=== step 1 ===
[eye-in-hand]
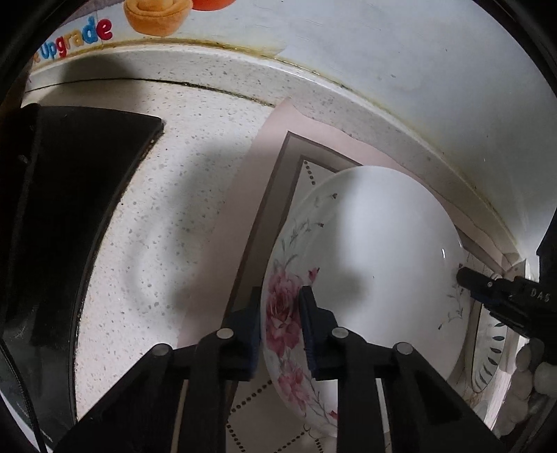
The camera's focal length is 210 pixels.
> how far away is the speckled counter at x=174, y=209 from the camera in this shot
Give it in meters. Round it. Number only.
0.15
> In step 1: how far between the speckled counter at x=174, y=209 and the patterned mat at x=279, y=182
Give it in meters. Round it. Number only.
0.09
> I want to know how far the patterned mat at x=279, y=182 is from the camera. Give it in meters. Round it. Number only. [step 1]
0.17
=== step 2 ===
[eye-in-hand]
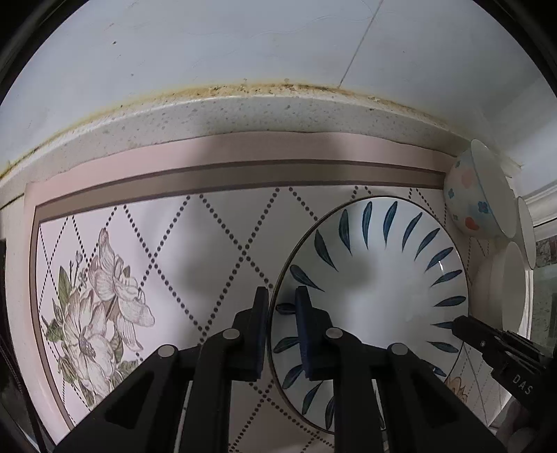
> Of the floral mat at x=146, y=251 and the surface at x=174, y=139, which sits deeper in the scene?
surface at x=174, y=139
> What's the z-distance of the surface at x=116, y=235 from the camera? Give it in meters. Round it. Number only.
0.13
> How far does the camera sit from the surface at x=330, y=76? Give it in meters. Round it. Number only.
0.14
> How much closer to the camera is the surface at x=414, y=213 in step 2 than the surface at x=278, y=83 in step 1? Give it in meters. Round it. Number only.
0.03
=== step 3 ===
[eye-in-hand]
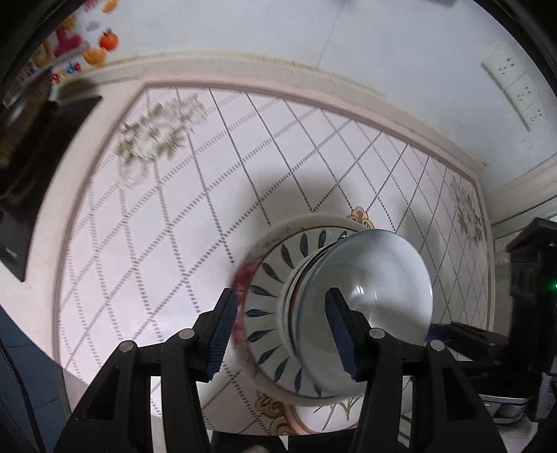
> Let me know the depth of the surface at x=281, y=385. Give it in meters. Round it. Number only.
0.16
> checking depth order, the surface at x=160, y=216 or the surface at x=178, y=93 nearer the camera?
surface at x=160, y=216
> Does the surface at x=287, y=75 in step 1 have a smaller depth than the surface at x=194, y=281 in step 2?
no
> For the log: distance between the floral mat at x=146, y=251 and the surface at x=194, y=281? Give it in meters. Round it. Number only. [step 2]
0.04
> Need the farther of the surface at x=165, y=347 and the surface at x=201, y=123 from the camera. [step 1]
surface at x=201, y=123
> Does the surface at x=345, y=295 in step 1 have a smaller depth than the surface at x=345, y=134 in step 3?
yes
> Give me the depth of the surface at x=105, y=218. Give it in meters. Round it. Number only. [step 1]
0.13
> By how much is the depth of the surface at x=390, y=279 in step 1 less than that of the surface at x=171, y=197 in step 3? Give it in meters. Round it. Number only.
0.08
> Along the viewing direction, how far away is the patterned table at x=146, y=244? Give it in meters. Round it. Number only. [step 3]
0.22
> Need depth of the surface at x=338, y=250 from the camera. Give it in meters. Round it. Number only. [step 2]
0.14
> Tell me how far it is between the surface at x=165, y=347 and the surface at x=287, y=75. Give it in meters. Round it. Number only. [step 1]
0.23
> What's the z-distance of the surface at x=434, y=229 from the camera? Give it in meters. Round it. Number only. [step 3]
0.31
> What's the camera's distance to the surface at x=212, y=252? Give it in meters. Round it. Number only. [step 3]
0.23
